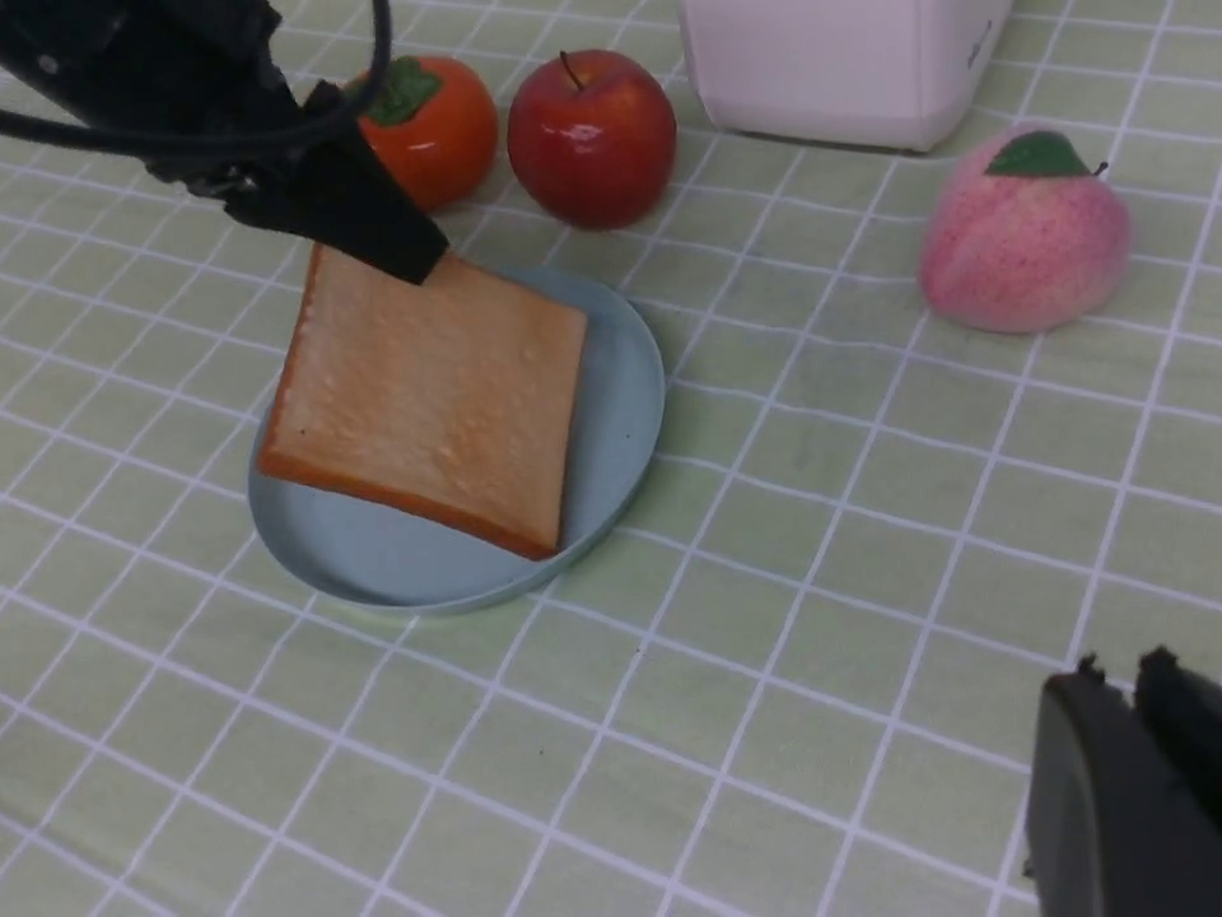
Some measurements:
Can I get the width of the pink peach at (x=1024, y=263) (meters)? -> 0.076 meters
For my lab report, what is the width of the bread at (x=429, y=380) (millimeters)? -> 116 millimeters
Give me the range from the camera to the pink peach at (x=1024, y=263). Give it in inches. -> 17.0 inches
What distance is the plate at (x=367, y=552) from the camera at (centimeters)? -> 49.1 centimeters
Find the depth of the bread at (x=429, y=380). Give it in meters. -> 0.453 meters
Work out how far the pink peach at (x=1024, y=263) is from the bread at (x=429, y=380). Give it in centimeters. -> 23.1 centimeters
